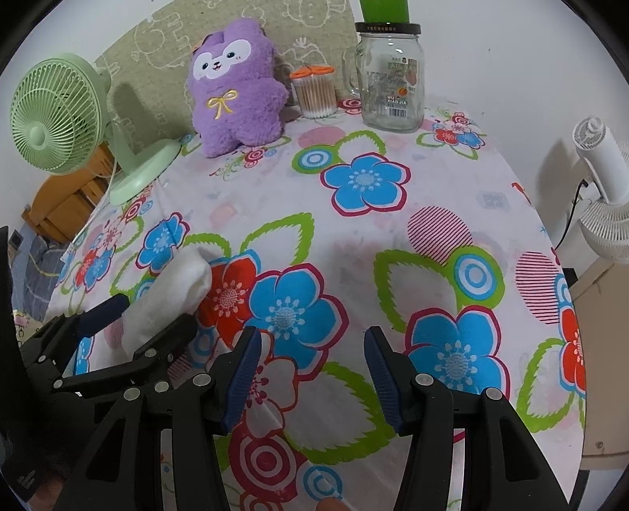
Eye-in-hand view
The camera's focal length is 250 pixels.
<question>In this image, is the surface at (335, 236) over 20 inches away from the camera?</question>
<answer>Nope.</answer>
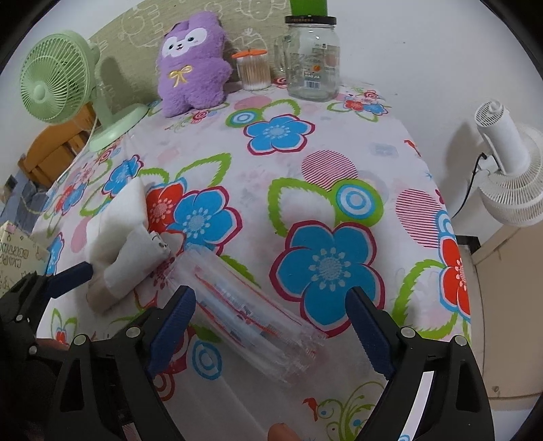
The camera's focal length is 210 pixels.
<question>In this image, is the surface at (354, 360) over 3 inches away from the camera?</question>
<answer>Yep.</answer>
